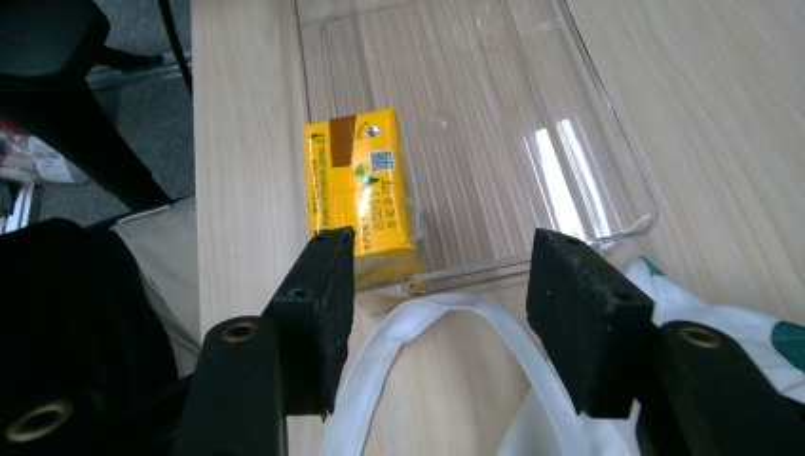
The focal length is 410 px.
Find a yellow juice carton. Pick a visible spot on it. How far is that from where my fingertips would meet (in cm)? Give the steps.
Where the fingertips would meet: at (434, 252), depth ≈ 11.2 cm
Yellow juice carton: at (354, 162), depth ≈ 16.7 cm
Ahead = object depth - fingertip depth = 16.7 - 11.2 = 5.5 cm
Right of the fingertips ≈ -2.8 cm
Down from the fingertips ≈ -3.3 cm
Distance = sqrt(ahead^2 + right^2 + down^2) = sqrt(5.5^2 + (-2.8)^2 + (-3.3)^2) = 7.0 cm
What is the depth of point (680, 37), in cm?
30.8
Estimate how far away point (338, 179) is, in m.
0.165
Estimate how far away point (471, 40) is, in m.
0.326
